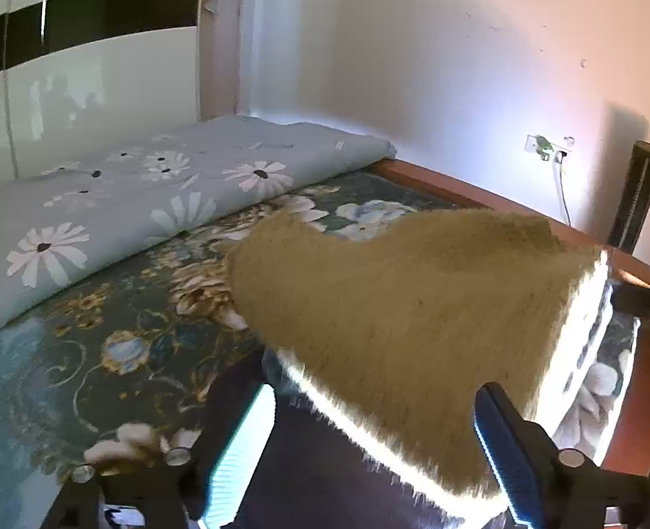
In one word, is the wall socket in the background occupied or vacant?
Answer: Occupied
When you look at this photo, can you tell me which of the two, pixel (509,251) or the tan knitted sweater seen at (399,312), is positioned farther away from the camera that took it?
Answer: Pixel (509,251)
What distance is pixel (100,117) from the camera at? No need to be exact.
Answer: 135 centimetres
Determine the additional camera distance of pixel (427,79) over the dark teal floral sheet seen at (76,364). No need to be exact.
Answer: 135 centimetres
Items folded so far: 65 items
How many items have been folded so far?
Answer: So far, 65 items have been folded.
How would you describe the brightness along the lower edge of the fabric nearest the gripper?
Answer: Very bright and overexposed
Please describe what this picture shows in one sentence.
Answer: A two-fingered gripper is positioned over a bed with floral bedding, in front of a fuzzy tan cloth, with a pale wall in the background.
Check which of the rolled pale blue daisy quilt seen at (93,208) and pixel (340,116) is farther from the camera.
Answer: Pixel (340,116)
